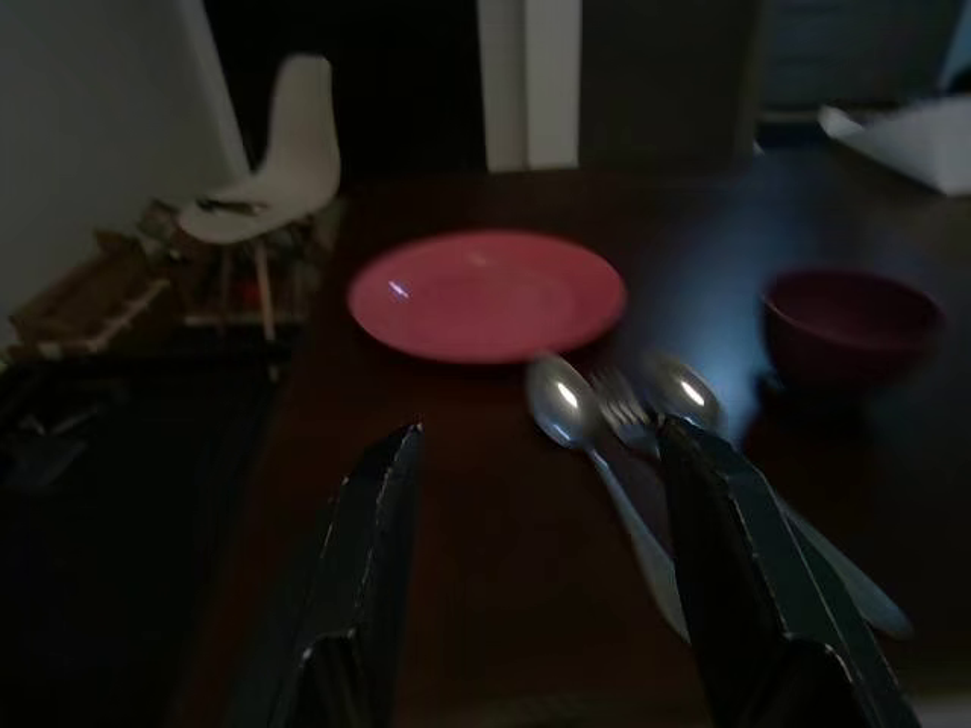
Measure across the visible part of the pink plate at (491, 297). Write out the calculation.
Real size ≈ 20.7 cm
Edge pixels: (348, 297), (624, 297)
Apparent size = 624 - 348 = 276 px
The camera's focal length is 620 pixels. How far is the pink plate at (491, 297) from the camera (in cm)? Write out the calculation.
Distance from the camera = focal length * real size / apparent size = 620 * 20.7 / 276 = 46.5 cm
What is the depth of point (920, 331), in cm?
32.8
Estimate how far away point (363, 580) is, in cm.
7.0
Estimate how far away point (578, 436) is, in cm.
32.9
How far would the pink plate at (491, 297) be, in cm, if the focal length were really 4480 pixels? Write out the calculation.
Distance from the camera = focal length * real size / apparent size = 4480 * 20.7 / 276 = 336.0 cm
